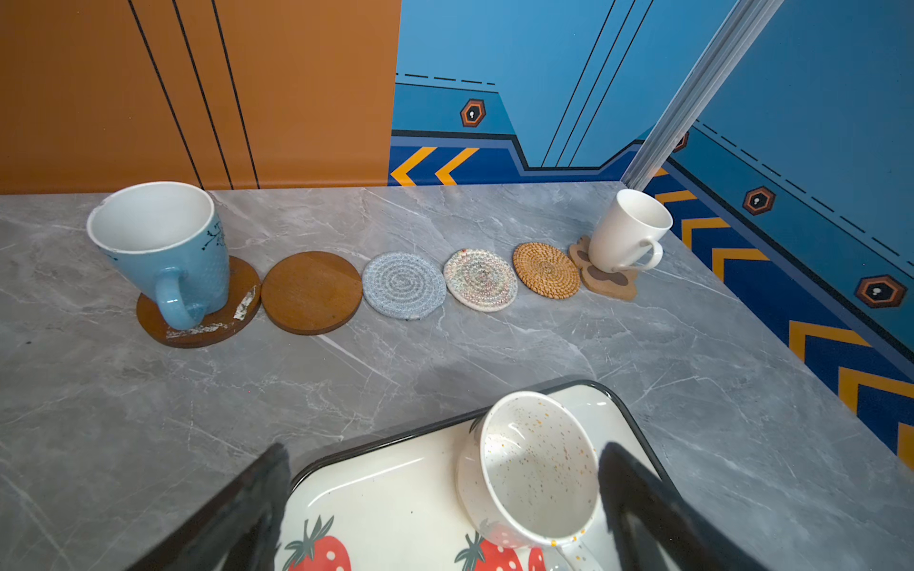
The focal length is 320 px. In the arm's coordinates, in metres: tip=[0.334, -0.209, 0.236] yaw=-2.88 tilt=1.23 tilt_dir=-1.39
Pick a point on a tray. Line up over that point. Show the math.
Tray: at (376, 514)
Spot straight below the gripper: (379, 550)
Gap right in the image ~ -0.004 m
Gap up in the image ~ 0.022 m
Image right, in the arm's axes = (cos(yaw), sin(yaw)) = (cos(-2.88), sin(-2.88)) = (-0.966, -0.259)
Image up, in the arm's axes = (-sin(yaw), cos(yaw)) = (0.259, -0.966)
Move = gap right * image right + gap up * image up = -0.004 * (-0.966, -0.259) + 0.022 * (0.259, -0.966) = (0.010, -0.020) m
New position = tip + move = (0.334, -0.209) + (0.010, -0.020) = (0.344, -0.229) m
Distance to move = sqrt(0.010**2 + (-0.020)**2) = 0.022 m
Lined up to begin with (within 0.02 m)? 0.022 >= 0.02, so no
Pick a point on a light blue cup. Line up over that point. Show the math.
Light blue cup: at (153, 227)
Spot straight below the gripper: (379, 550)
Gap right in the image ~ -0.236 m
Gap up in the image ~ 0.208 m
Image right, in the arm's axes = (cos(yaw), sin(yaw)) = (cos(-2.88), sin(-2.88)) = (-0.966, -0.259)
Image up, in the arm's axes = (-sin(yaw), cos(yaw)) = (0.259, -0.966)
Move = gap right * image right + gap up * image up = -0.236 * (-0.966, -0.259) + 0.208 * (0.259, -0.966) = (0.282, -0.140) m
New position = tip + move = (0.334, -0.209) + (0.282, -0.140) = (0.616, -0.349) m
Distance to move = sqrt(0.282**2 + (-0.140)**2) = 0.315 m
Lined up to begin with (within 0.02 m)? 0.315 >= 0.02, so no
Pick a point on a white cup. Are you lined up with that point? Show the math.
White cup: at (636, 222)
Spot straight below the gripper: (379, 550)
Gap right in the image ~ 0.292 m
Gap up in the image ~ 0.316 m
Image right, in the arm's axes = (cos(yaw), sin(yaw)) = (cos(-2.88), sin(-2.88)) = (-0.966, -0.259)
Image up, in the arm's axes = (-sin(yaw), cos(yaw)) = (0.259, -0.966)
Move = gap right * image right + gap up * image up = 0.292 * (-0.966, -0.259) + 0.316 * (0.259, -0.966) = (-0.200, -0.381) m
New position = tip + move = (0.334, -0.209) + (-0.200, -0.381) = (0.134, -0.590) m
Distance to move = sqrt((-0.200)**2 + (-0.381)**2) = 0.430 m
Lined up (within 0.02 m)? 0.430 >= 0.02, so no
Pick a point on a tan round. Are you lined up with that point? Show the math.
Tan round: at (547, 272)
Spot straight below the gripper: (379, 550)
Gap right in the image ~ 0.212 m
Gap up in the image ~ 0.311 m
Image right, in the arm's axes = (cos(yaw), sin(yaw)) = (cos(-2.88), sin(-2.88)) = (-0.966, -0.259)
Image up, in the arm's axes = (-sin(yaw), cos(yaw)) = (0.259, -0.966)
Move = gap right * image right + gap up * image up = 0.212 * (-0.966, -0.259) + 0.311 * (0.259, -0.966) = (-0.124, -0.355) m
New position = tip + move = (0.334, -0.209) + (-0.124, -0.355) = (0.210, -0.564) m
Distance to move = sqrt((-0.124)**2 + (-0.355)**2) = 0.376 m
Lined up (within 0.02 m)? 0.376 >= 0.02, so no
